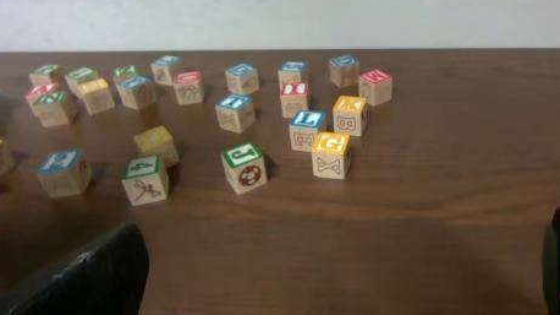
Printed on a clear overhead transparency and flipped over, which side of the yellow block @ [331, 144] would the pale block @ [241, 158] show up on, right or left?

right

If a cursor that belongs on the pale block @ [241, 158] sat on the yellow block @ [331, 144] instead, which way would it be off, left or right?

right

